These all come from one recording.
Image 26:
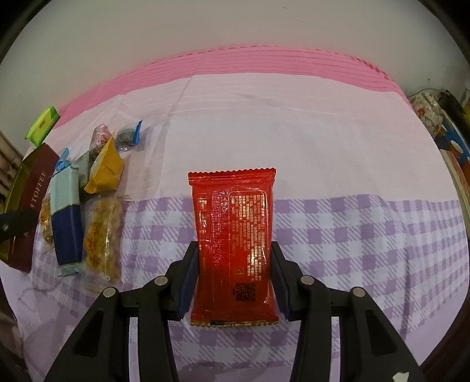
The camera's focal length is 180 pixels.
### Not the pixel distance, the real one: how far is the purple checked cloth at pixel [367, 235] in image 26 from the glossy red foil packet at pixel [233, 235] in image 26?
10.9 cm

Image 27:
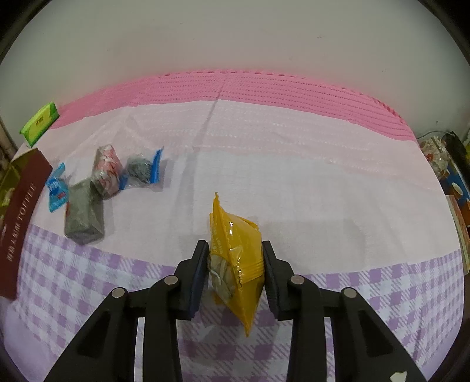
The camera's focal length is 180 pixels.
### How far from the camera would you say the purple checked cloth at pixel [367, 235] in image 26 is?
11.5 cm

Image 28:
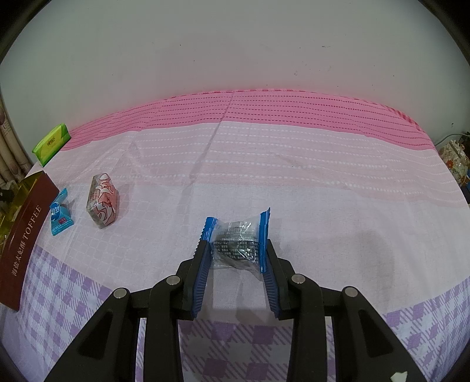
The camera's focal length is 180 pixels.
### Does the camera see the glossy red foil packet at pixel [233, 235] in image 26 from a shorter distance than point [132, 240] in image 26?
Yes

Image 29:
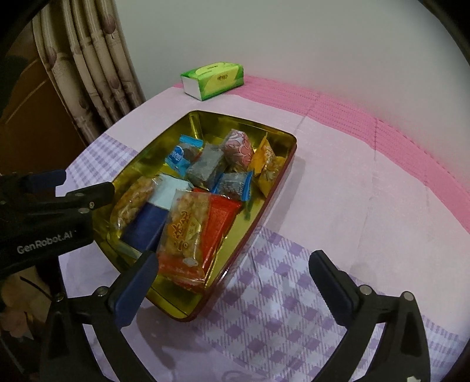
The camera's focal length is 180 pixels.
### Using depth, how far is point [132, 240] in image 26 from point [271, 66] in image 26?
34.1 cm

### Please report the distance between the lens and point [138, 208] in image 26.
15.2 cm

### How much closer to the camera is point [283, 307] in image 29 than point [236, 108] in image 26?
5.0 cm

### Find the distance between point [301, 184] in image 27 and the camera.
16.6 cm

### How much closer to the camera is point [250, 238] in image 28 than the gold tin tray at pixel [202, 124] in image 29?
17.0 cm

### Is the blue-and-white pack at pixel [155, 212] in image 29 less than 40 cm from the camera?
Yes

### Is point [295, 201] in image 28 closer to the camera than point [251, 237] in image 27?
No

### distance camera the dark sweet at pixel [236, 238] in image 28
11.1 cm

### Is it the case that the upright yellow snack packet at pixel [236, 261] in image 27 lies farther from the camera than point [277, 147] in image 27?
No

